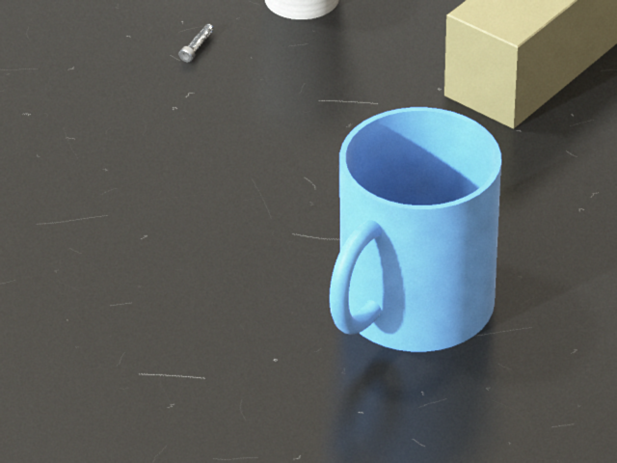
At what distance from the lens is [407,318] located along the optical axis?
143.9 cm

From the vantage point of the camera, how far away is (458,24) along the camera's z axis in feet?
5.193

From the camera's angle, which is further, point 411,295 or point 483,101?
point 483,101

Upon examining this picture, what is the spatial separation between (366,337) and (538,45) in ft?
0.753

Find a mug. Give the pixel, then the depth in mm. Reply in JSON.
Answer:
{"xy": [416, 250], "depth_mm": 1407}

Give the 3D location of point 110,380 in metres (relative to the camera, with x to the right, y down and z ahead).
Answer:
(-0.107, 0.080, 1.440)

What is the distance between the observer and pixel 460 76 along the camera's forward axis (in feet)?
5.269

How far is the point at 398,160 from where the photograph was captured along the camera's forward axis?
1472 mm

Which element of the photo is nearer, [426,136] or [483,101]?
[426,136]

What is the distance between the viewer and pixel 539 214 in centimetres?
154.0

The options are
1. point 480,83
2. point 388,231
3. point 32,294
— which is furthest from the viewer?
point 480,83

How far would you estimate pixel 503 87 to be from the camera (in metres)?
1.586

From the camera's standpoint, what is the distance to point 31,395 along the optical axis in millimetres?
1431

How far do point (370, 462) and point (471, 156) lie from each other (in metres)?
0.182

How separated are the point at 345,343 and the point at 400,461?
0.094 m

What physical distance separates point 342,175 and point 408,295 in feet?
0.244

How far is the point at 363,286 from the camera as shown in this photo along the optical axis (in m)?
1.440

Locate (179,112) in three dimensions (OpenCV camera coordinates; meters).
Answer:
(-0.078, -0.072, 1.616)
